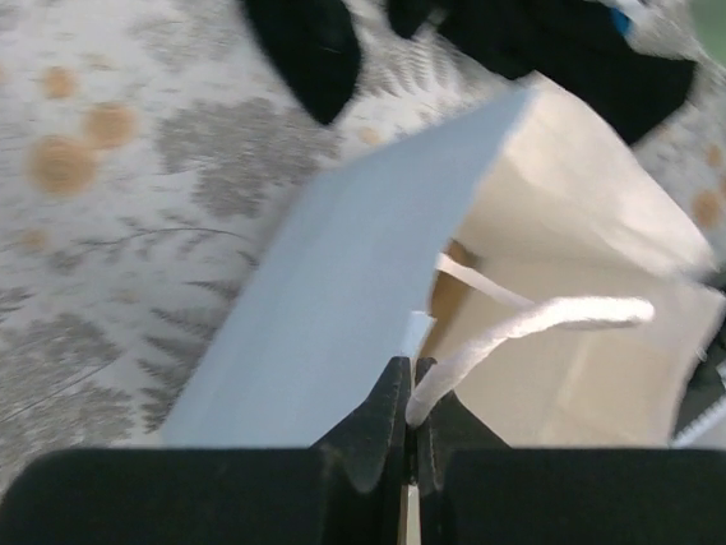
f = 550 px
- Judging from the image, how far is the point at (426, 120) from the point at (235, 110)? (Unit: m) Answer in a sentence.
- distance from the point at (426, 120) to the point at (235, 110) is roughly 0.149 meters
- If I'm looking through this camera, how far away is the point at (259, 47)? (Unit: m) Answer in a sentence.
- The camera's distance to the point at (259, 47) comes out to 0.419 meters.
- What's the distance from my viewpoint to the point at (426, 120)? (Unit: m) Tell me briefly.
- The point at (426, 120) sits 0.451 meters from the camera.
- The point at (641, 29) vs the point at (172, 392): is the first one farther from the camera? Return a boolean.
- true
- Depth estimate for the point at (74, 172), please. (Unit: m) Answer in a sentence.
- From where the picture was taken, the point at (74, 172) is about 0.393 meters away.
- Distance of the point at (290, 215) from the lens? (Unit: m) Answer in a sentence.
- The z-distance from the camera to the point at (290, 215) is 0.417 meters.
